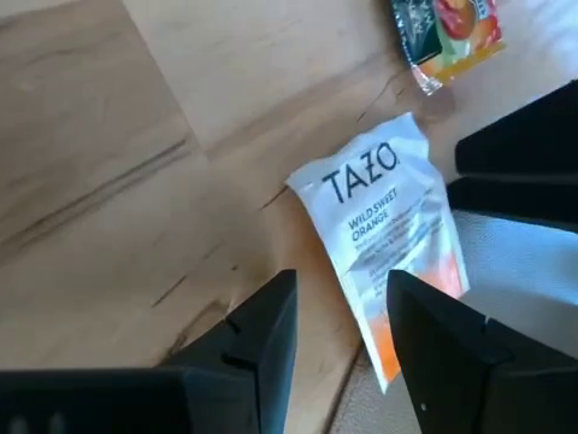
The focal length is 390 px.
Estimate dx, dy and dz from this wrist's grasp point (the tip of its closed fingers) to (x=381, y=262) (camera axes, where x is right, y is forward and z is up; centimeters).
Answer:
(1.5, 2.4, 0.3)

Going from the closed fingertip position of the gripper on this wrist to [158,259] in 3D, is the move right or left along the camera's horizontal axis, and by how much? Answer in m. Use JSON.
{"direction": "left", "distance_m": 0.049}

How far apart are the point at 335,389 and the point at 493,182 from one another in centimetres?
10.5

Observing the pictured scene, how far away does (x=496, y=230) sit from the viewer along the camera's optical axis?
0.19m

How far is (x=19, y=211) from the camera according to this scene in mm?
82

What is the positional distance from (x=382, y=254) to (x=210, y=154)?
0.220ft

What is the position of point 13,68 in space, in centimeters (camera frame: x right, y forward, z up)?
(-5.6, 8.2, 3.0)

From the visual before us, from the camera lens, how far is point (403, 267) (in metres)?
0.14

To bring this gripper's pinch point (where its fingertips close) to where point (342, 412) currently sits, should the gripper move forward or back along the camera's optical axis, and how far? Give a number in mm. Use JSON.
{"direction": "forward", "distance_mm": 22}

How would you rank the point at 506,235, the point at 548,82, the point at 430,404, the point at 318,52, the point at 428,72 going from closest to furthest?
1. the point at 430,404
2. the point at 318,52
3. the point at 428,72
4. the point at 506,235
5. the point at 548,82

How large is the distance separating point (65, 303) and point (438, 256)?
12.7 centimetres

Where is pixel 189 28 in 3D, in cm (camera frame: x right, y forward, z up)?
(-2.6, 10.2, 4.9)

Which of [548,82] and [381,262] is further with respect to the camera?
[548,82]

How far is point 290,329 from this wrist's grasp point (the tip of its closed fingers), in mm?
28

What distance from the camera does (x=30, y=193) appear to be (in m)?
0.08

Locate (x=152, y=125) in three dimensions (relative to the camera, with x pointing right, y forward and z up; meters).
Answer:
(-0.033, 0.097, 0.022)

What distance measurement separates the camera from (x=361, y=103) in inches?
5.36

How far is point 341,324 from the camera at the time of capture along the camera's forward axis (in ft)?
0.43

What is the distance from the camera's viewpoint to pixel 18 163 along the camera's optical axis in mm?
82

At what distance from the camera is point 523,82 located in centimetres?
20.4

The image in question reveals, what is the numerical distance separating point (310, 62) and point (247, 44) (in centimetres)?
2.2

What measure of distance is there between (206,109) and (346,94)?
5.2cm

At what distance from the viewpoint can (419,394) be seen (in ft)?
0.27

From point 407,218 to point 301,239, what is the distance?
4.3 cm

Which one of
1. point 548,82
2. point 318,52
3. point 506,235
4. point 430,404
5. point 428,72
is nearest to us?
point 430,404

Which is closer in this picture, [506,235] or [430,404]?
[430,404]
